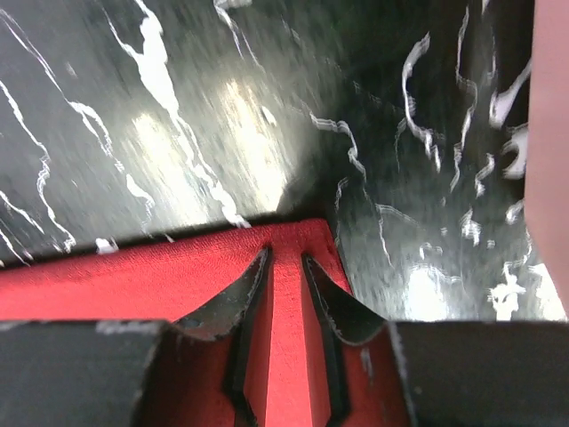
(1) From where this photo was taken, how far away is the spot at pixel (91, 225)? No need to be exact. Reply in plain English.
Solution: The depth is 168 millimeters.
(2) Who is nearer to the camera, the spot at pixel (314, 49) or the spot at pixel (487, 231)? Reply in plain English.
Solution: The spot at pixel (314, 49).
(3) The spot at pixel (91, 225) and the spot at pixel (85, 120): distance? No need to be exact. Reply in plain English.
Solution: Somewhere around 55 millimeters.
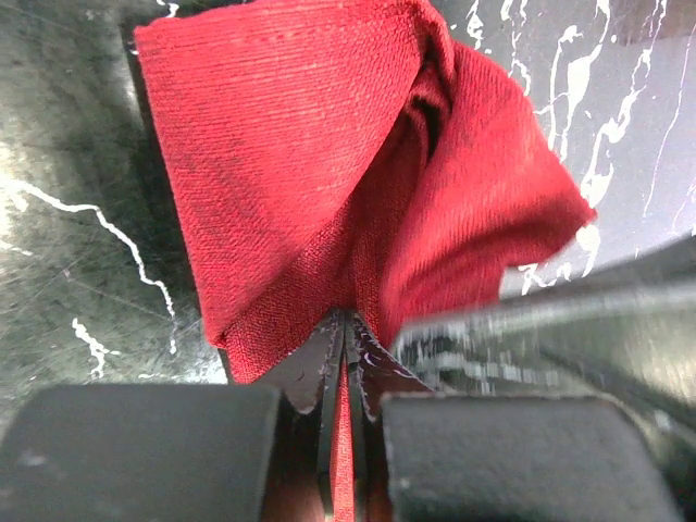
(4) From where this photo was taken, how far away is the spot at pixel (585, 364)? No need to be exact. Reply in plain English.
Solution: The depth is 90 millimeters.
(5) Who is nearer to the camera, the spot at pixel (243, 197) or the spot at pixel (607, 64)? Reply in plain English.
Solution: The spot at pixel (243, 197).
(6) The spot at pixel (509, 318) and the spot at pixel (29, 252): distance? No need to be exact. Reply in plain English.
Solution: Somewhere around 114 millimeters.
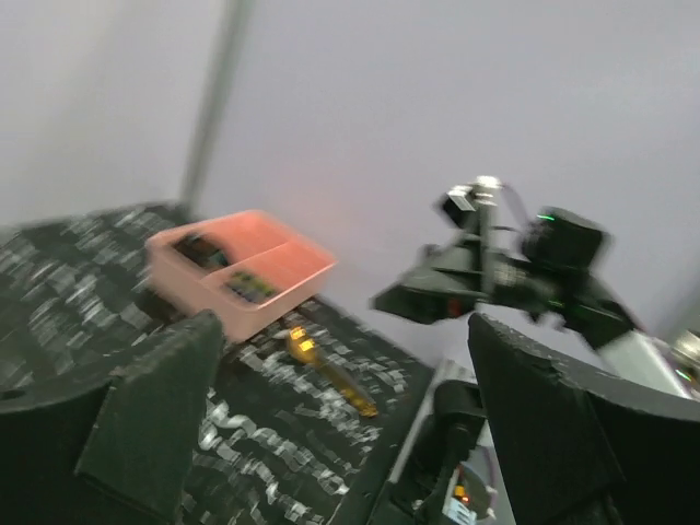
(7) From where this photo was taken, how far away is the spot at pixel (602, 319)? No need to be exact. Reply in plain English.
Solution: The depth is 467 millimeters.
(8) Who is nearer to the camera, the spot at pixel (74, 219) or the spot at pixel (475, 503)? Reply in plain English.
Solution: The spot at pixel (475, 503).
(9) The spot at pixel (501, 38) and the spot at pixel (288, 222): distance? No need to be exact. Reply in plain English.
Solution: Somewhere around 548 millimeters.
